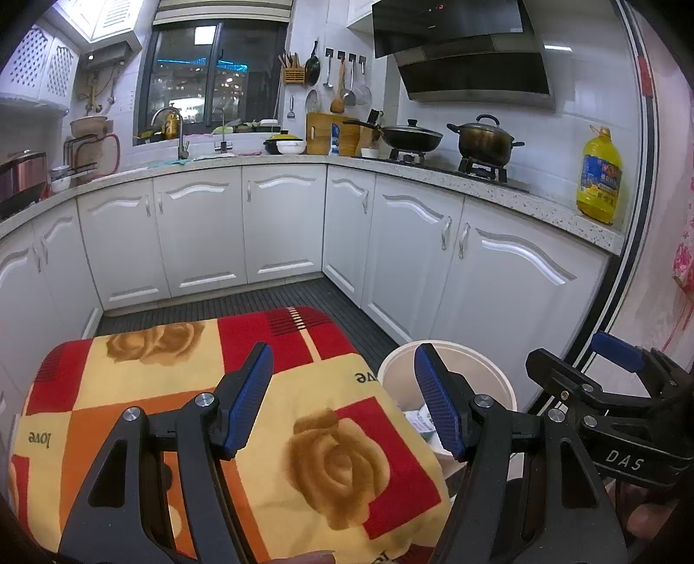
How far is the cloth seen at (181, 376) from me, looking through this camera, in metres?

0.297 m

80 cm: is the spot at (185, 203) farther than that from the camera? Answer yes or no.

yes

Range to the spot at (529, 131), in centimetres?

82.6 cm

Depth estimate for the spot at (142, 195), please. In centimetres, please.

94.6 cm

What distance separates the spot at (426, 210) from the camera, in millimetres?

825 mm

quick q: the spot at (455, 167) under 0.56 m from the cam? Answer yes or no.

no

